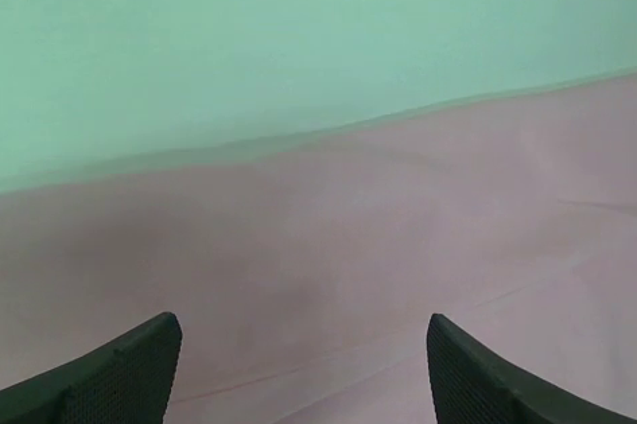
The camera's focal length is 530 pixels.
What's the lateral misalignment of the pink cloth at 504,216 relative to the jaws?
11 centimeters right
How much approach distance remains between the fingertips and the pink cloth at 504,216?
13 centimeters
